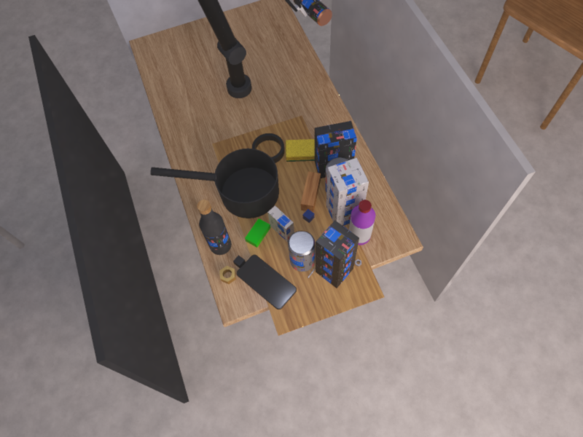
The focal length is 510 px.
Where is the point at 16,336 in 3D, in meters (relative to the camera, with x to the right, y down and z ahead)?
(-1.099, 0.470, 2.021)

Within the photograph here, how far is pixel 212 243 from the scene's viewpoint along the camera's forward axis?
128.5 cm

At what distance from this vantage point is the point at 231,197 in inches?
56.02

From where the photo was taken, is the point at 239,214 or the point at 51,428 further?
the point at 51,428

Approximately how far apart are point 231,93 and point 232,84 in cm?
2.7

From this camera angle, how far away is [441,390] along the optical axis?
73.34 inches

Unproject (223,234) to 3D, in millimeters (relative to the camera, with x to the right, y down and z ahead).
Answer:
(-171, 39, 1266)

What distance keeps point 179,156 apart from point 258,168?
0.241m

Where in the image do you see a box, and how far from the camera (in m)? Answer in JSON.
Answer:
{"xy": [280, 223], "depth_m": 1.290}

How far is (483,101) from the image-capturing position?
48.04 inches

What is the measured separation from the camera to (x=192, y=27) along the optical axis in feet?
5.667

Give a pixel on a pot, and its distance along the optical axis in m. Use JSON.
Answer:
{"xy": [239, 181], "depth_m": 1.444}

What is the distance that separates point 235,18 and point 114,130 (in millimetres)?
1007

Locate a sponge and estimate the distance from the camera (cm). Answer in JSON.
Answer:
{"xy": [300, 150], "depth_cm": 145.4}

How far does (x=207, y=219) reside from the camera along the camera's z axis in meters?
1.192

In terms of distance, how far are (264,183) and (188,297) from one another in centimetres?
82.7

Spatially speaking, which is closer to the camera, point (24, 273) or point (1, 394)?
point (1, 394)

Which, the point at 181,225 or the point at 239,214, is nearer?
the point at 239,214

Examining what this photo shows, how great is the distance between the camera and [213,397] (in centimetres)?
188.7

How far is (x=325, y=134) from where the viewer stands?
130.5 centimetres
